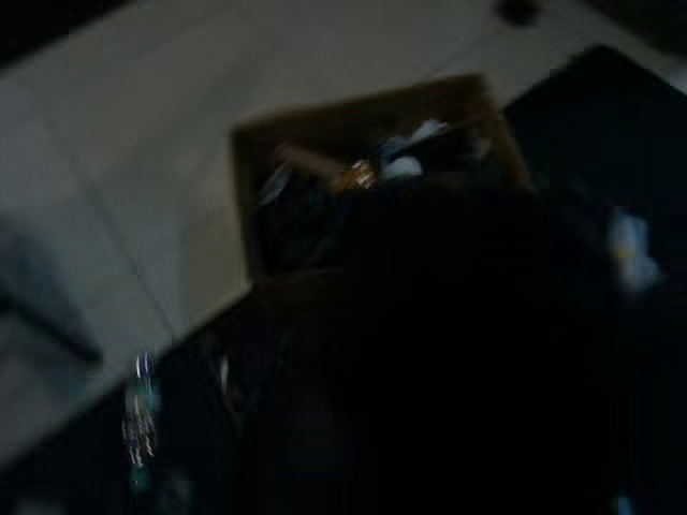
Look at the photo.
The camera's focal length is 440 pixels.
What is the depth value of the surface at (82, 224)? 77.1 centimetres.
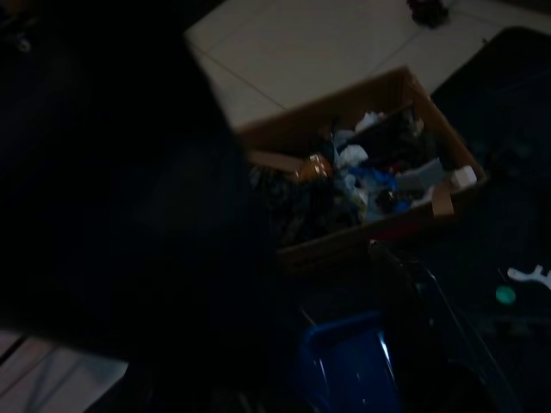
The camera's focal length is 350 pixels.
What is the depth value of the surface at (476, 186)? 48.2 centimetres.
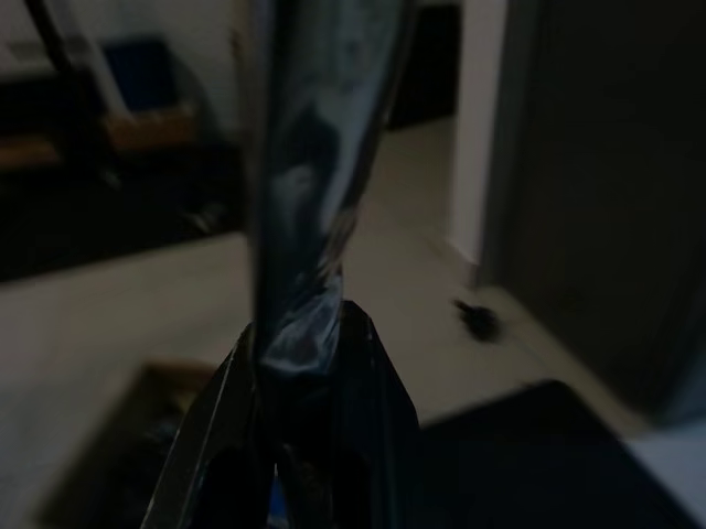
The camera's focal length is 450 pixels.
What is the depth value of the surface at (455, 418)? 74.9 centimetres.
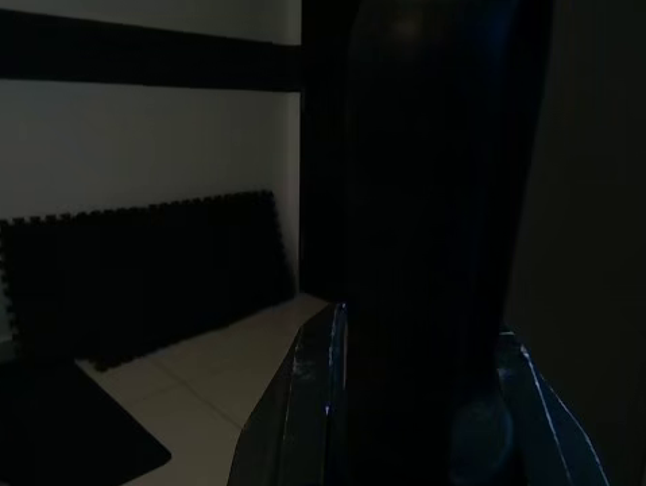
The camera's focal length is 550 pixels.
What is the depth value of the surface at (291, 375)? 7.6 centimetres.
